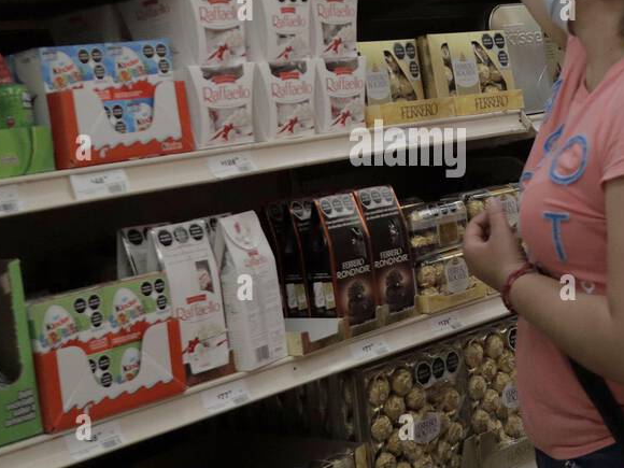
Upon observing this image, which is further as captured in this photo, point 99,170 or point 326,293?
point 326,293

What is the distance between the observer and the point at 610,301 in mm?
1303

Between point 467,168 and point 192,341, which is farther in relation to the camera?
point 467,168

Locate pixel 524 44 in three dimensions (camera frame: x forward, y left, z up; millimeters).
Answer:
(2750, -542, 483)

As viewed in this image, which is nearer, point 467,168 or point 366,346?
point 366,346

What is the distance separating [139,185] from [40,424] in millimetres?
410

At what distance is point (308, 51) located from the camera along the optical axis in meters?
2.19

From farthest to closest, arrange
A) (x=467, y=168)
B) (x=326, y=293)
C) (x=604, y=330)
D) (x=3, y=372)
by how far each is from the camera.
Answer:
(x=467, y=168) > (x=326, y=293) > (x=3, y=372) > (x=604, y=330)

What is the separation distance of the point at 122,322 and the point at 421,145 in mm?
832

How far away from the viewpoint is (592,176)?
4.54ft

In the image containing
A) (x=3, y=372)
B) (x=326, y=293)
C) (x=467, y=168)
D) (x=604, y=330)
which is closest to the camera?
(x=604, y=330)

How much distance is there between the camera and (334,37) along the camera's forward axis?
2.25 metres

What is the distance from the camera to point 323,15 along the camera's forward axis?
2.23 meters

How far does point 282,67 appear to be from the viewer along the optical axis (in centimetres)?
214

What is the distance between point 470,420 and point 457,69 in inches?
31.6

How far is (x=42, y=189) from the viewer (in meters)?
1.75

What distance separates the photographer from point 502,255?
60.0 inches

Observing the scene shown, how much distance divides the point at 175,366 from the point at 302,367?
0.30m

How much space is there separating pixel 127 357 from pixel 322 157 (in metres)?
0.57

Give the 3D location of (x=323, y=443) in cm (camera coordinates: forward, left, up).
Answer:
(236, -3, -45)

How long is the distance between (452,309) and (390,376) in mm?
205

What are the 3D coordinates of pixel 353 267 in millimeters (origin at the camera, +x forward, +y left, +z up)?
(2204, -84, -67)

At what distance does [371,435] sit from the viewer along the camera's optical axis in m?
2.30
